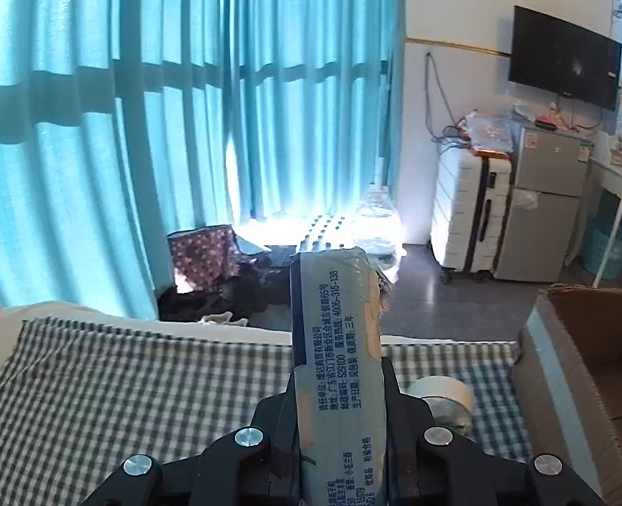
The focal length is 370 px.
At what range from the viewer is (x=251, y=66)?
6.055ft

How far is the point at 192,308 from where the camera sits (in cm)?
149.0

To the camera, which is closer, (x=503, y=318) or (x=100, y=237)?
(x=100, y=237)

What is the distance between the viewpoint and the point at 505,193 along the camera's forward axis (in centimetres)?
149.7

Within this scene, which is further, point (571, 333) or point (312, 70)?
point (312, 70)

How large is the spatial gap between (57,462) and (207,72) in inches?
69.24

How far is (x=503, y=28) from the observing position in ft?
4.806

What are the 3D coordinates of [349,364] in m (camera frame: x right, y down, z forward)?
(0.008, 0.024, 0.078)

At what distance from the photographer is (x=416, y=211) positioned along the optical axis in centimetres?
202.5

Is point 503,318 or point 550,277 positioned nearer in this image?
point 503,318

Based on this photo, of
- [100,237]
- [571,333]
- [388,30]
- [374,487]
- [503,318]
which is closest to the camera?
[374,487]

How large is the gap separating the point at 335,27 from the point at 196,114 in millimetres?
866

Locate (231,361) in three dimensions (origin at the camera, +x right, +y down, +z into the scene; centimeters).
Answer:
(-11.2, 14.8, 48.4)

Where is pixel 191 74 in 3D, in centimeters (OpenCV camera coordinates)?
(-55.5, -81.9, 148.0)

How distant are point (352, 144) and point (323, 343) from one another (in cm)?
201.6

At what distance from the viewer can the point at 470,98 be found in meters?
1.688

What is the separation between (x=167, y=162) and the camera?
4.956 ft

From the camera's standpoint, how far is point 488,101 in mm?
1667

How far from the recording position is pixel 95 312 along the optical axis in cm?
57.4

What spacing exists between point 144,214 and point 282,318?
27.90 inches

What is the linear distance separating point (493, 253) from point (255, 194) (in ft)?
4.526

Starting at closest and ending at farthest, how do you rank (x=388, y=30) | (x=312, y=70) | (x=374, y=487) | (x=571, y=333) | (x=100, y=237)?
(x=374, y=487), (x=571, y=333), (x=100, y=237), (x=388, y=30), (x=312, y=70)

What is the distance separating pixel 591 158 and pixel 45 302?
94.32 inches
